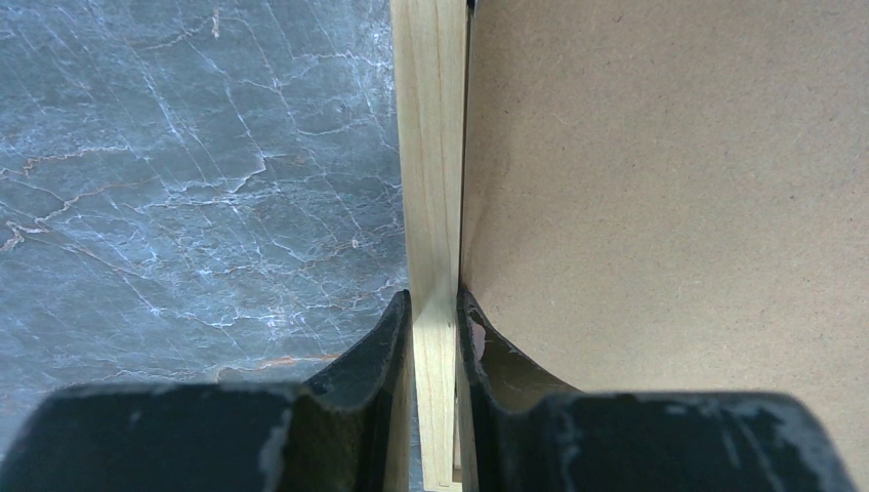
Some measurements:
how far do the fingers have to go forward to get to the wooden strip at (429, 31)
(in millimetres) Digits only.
16

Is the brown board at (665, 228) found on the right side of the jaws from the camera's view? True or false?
true

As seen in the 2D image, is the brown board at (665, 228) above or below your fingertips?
above

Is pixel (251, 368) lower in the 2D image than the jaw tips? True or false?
true

